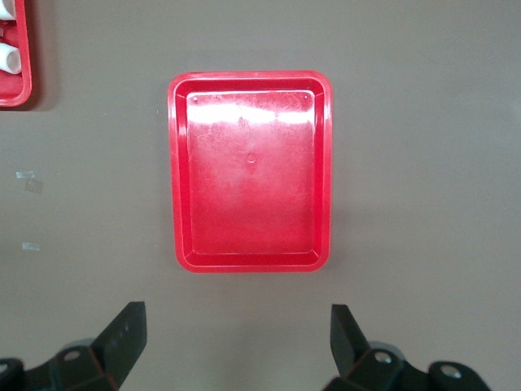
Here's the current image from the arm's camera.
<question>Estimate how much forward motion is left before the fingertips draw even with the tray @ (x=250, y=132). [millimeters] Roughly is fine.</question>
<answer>About 392mm, forward only.</answer>
